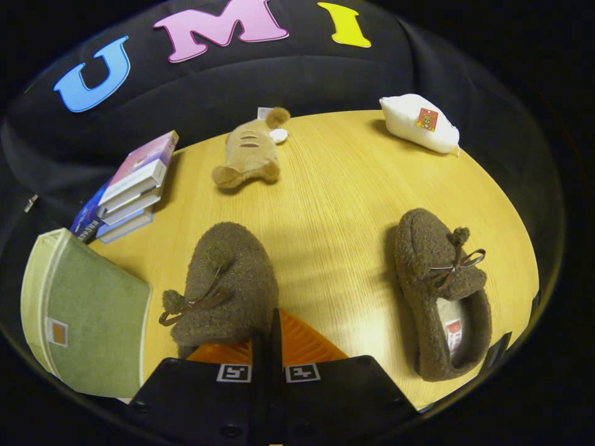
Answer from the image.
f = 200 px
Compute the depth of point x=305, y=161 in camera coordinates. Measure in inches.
15.0 inches
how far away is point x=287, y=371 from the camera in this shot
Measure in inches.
2.4 inches
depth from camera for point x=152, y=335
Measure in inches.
7.7 inches
